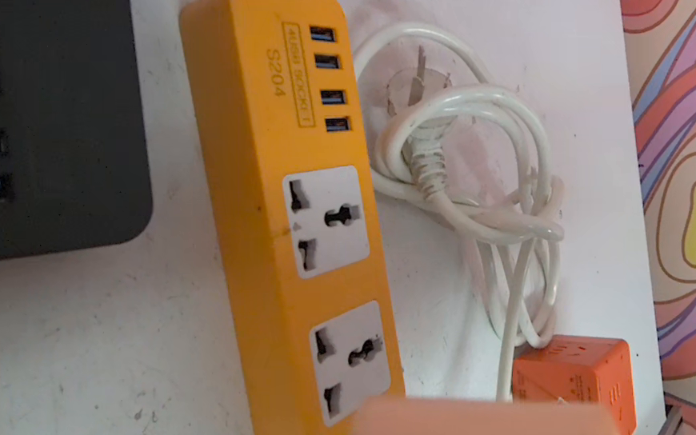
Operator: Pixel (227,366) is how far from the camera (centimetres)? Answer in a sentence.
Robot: Measured from the camera, pixel (227,366) is 20.7 centimetres away.
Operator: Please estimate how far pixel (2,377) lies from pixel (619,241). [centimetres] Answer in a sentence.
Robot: As the crow flies, pixel (2,377) to pixel (619,241) is 46.9 centimetres.
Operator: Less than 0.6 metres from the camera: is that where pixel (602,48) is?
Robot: yes
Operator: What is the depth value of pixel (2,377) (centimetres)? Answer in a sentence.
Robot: The estimated depth of pixel (2,377) from the camera is 16.7 centimetres.
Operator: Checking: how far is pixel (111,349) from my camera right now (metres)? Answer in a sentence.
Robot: Pixel (111,349) has a depth from the camera of 0.184 metres.
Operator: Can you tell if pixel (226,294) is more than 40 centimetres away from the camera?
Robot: no
